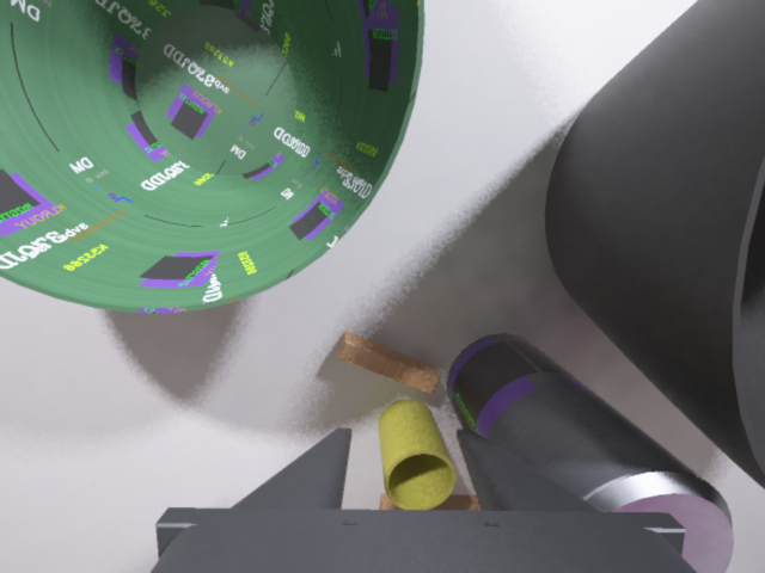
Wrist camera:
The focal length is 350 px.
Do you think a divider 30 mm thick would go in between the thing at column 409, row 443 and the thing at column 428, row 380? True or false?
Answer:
false
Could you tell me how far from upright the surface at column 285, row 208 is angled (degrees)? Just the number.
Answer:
32
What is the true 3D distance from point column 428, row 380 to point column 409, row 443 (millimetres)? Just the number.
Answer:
37
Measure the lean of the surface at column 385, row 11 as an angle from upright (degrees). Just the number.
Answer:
28
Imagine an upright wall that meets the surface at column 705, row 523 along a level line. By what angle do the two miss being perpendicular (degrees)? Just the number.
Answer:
0
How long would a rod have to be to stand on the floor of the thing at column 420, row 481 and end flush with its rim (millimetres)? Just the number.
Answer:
43
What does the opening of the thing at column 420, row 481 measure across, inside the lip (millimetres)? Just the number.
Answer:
34
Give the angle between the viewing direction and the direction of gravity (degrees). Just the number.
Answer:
15
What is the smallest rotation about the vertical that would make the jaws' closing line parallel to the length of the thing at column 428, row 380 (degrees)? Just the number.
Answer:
25
